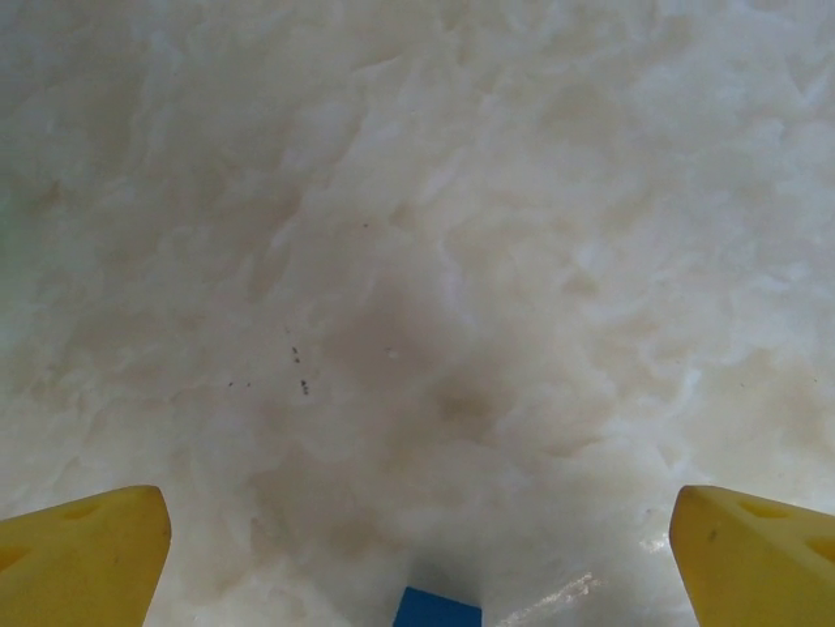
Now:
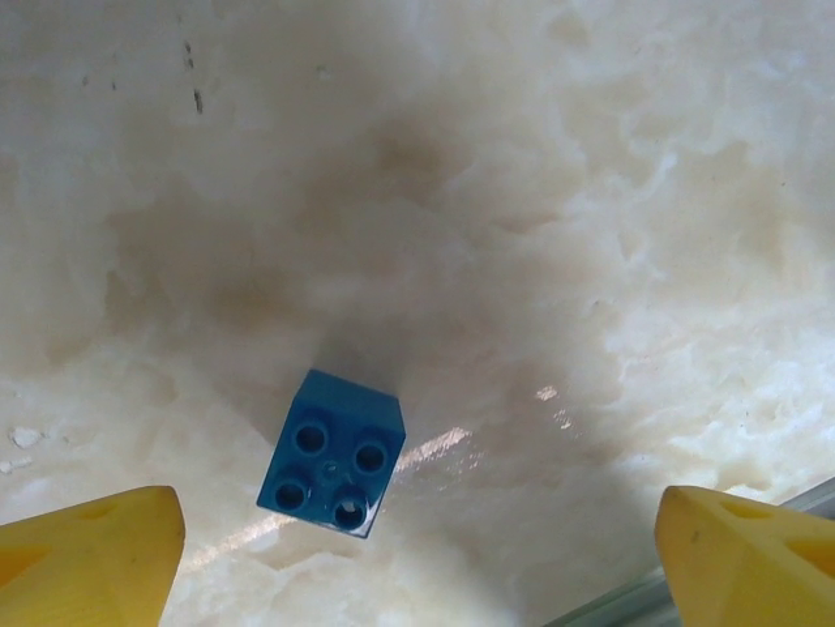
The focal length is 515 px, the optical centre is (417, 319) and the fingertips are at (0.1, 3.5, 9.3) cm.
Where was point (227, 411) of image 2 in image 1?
[345, 625]
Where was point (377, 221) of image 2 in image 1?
[445, 461]
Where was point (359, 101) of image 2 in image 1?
[420, 369]
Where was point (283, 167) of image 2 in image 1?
[370, 427]
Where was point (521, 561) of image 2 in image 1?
out of view
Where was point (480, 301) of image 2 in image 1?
[541, 518]
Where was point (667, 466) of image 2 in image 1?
out of view
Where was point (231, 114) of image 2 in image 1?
[329, 392]
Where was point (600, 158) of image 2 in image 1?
[628, 384]
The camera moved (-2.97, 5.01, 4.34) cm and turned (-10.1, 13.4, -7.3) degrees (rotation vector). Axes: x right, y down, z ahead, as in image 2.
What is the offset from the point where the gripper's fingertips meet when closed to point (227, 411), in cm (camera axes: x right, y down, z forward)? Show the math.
Match in image 1: (345, 625)
Lens distortion: small
Corrected for the turn = (345, 625) rotated by (10.1, -13.4, 7.3) degrees = (194, 510)
Disparity in y = 510 − 411 = 99 px
Pixels from centre = 510 − 319 = 191 px
Depth = (focal length × move down − pixels from centre × move ahead) / disparity = (515 × 5.01 − 191 × 4.34) / 99 = (2580.15 − 828.94) / 99 = 1751.21 / 99 = 17.7 cm
Right of the camera = (x − centre x) × depth / focal length = (227 − 417) × 17.7 / 515 = -6.5 cm
Down from the camera = (y − centre y) × depth / focal length = (411 − 319) × 17.7 / 515 = 3.2 cm
From the fingertips = (right, down, depth) − fingertips = (-6.5, 3.2, 17.7) − (0.1, 3.5, 9.3) = (-6.6, -0.3, 8.4) cm
Is that point where the fingertips would close? no
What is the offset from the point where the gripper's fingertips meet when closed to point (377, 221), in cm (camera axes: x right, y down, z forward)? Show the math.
Match in image 1: (445, 461)
Lens distortion: small
Corrected for the turn = (445, 461) rotated by (10.1, -13.4, 7.3) degrees = (312, 363)
Disparity in y = 363 − 221 = 142 px
Pixels from centre = 363 − 319 = 44 px
Depth = (focal length × move down − pixels from centre × move ahead) / disparity = (515 × 5.01 − 44 × 4.34) / 142 = (2580.15 − 190.96) / 142 = 2389.19 / 142 = 16.8 cm
Right of the camera = (x − centre x) × depth / focal length = (377 − 417) × 16.8 / 515 = -1.3 cm
Down from the camera = (y − centre y) × depth / focal length = (221 − 319) × 16.8 / 515 = -3.2 cm
From the fingertips = (right, down, depth) − fingertips = (-1.3, -3.2, 16.8) − (0.1, 3.5, 9.3) = (-1.4, -6.7, 7.5) cm
Is that point where the fingertips would close? no
